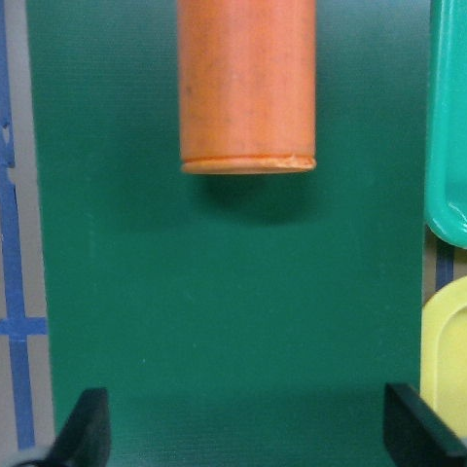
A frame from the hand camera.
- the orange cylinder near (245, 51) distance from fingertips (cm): 11.5
